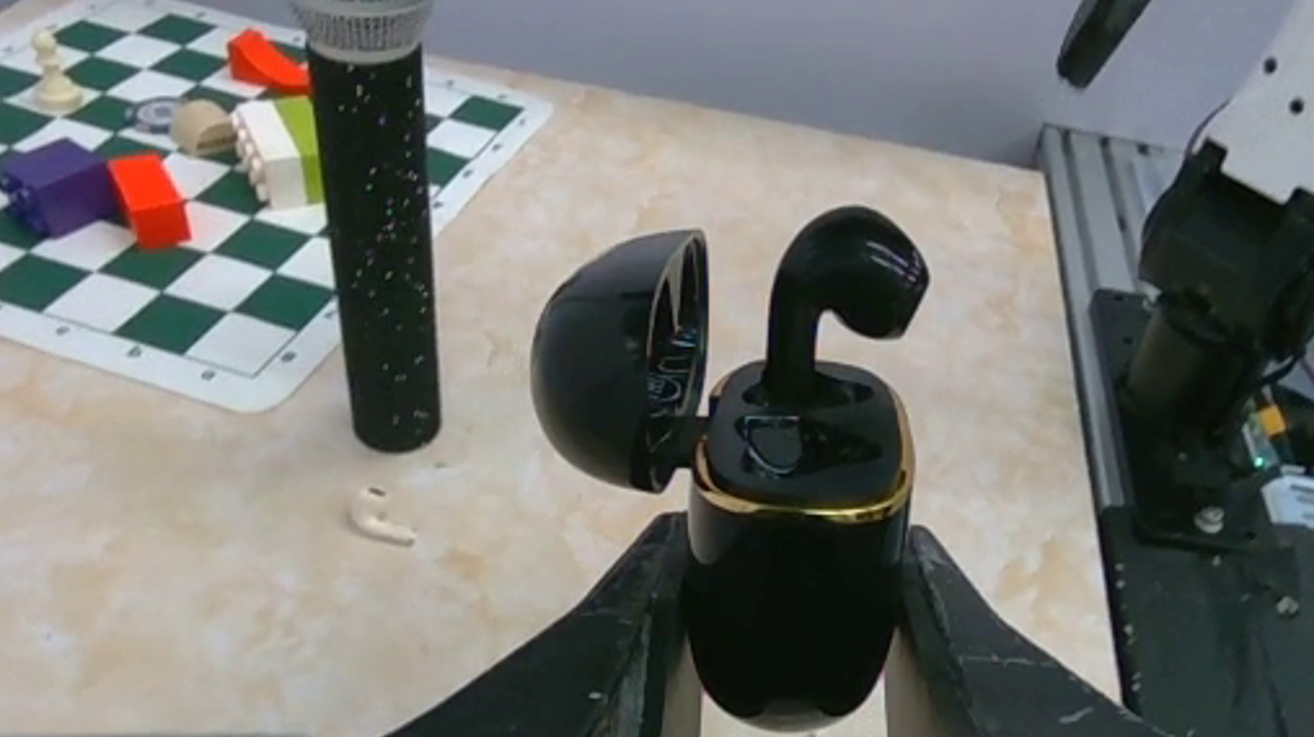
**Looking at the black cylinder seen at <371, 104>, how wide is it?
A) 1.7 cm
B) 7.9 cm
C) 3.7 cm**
C) 3.7 cm

